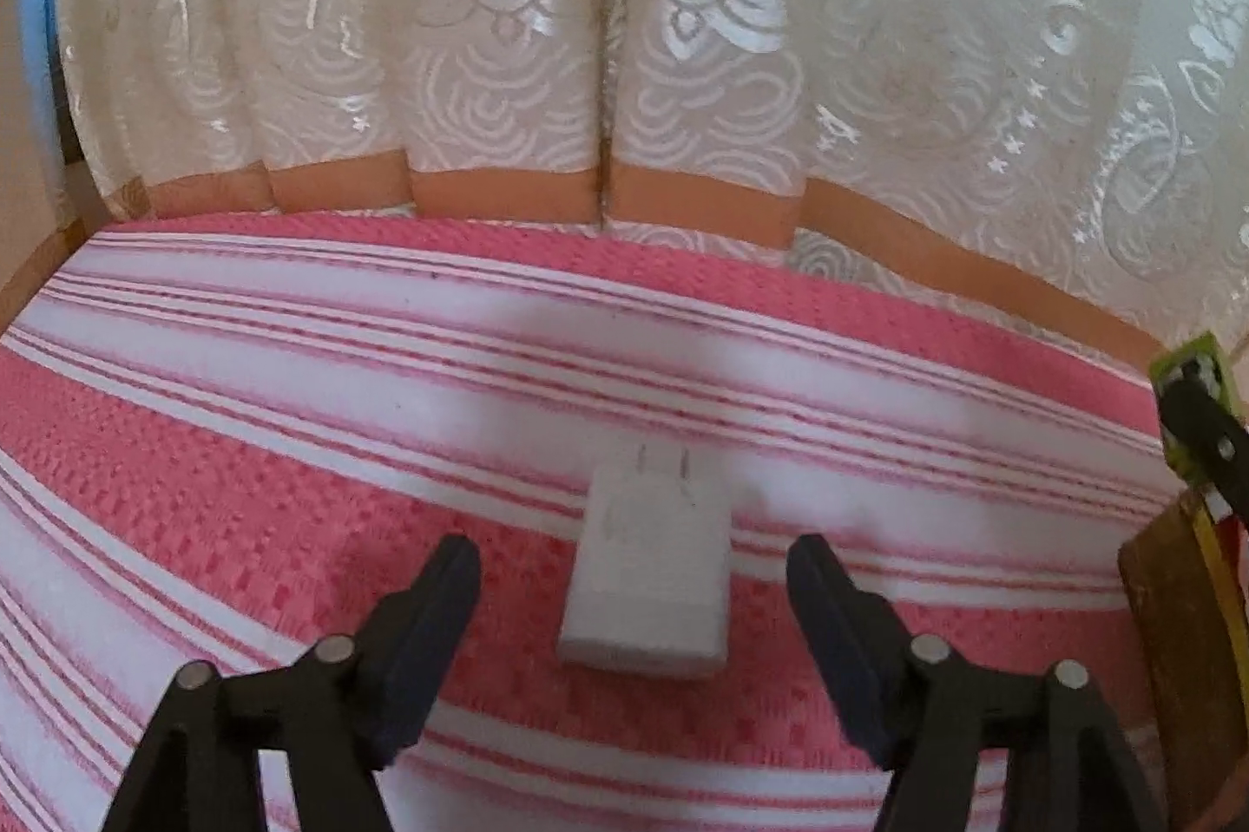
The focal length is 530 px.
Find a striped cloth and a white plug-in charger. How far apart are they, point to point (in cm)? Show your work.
Striped cloth: at (229, 429), depth ≈ 14.8 cm
White plug-in charger: at (648, 586), depth ≈ 11.2 cm
Difference in the image plane ≈ 14.8 cm
Depth difference = 14.8 - 11.2 = 3.6 cm
Distance = √(difference in the image plane² + depth difference²) = √(14.8² + 3.6²) = 15.2 cm
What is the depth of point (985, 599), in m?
0.139
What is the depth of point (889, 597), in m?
0.138
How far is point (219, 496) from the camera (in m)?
0.130
